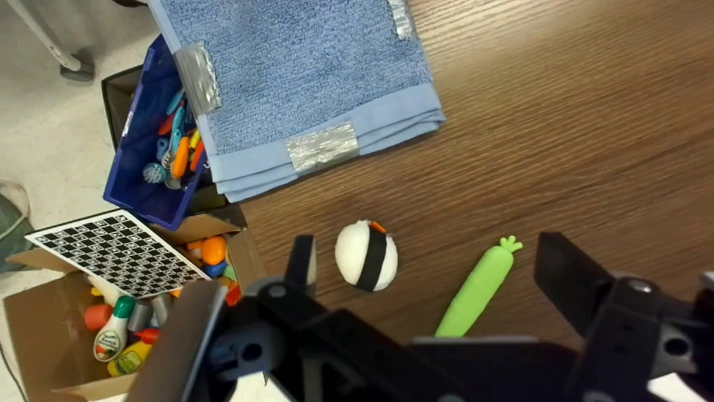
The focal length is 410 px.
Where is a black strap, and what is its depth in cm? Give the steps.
Pixel: (368, 280)
Opposite edges: (365, 289), (379, 231)
Size in the image = sqrt((379 - 365)^2 + (289 - 231)^2) = 60 px
Physical size: about 4.0 cm
Distance = focal length * physical size / size in the image = 410 * 4.0 / 60 = 27.3 cm
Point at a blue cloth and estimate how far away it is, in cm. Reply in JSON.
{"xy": [316, 66], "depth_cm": 28.0}
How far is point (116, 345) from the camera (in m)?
0.87
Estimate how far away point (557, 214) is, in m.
0.30
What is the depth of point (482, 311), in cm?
31.2
